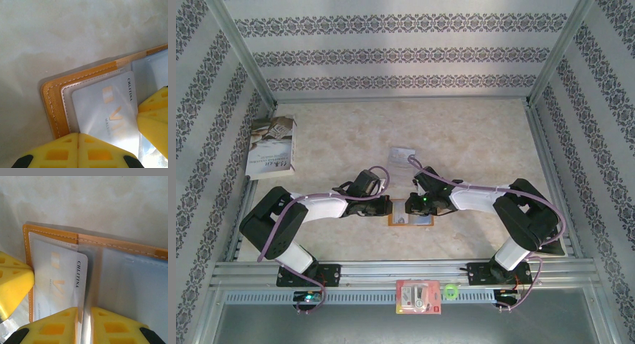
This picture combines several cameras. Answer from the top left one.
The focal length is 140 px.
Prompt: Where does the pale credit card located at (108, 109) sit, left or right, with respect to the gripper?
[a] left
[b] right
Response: [b] right

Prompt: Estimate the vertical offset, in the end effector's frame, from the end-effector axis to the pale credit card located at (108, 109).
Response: 1.5 cm up

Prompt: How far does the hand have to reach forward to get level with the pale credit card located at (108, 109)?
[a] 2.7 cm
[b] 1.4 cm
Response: [b] 1.4 cm

